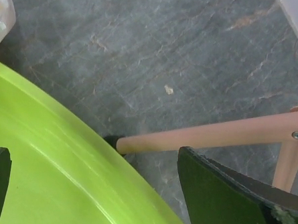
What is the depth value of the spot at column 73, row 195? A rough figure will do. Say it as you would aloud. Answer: nine inches
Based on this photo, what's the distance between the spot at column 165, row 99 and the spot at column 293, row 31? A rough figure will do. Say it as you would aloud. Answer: six inches
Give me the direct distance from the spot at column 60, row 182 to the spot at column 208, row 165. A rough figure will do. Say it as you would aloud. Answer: six inches
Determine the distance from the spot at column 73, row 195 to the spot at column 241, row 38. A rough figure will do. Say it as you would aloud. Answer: nine inches
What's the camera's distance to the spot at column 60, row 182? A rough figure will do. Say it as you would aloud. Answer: nine inches
